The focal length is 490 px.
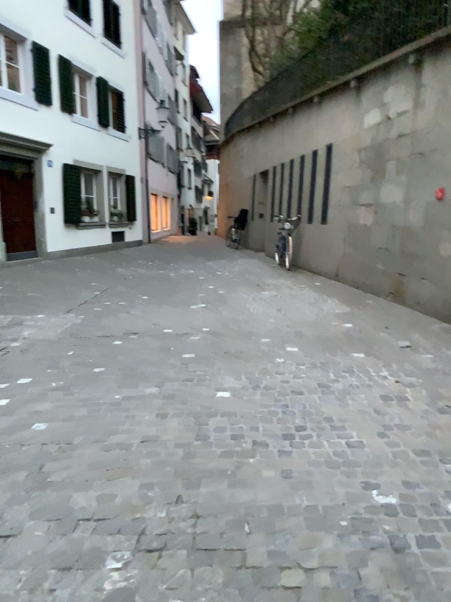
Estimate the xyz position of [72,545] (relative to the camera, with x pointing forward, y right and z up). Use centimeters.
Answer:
(194, -60, -99)

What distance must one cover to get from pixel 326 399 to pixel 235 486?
117 centimetres

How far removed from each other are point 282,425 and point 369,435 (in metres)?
0.49

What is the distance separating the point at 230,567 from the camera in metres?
1.79

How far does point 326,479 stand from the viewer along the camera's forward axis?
2324 mm

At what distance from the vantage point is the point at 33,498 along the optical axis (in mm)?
2283

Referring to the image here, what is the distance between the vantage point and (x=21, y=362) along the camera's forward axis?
432 centimetres

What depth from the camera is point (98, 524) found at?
6.78 ft

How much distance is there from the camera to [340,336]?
15.3 feet

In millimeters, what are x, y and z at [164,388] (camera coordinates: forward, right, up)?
(3592, -437, -680)

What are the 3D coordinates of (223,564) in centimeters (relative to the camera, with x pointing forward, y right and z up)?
(181, -1, -99)

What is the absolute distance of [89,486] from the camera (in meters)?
2.35

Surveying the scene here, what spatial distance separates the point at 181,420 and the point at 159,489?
2.44 ft

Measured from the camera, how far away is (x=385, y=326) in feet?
16.1

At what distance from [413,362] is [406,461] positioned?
155cm

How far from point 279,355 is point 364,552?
243 cm

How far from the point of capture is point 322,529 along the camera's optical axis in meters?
1.98

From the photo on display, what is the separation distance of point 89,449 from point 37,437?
0.40m
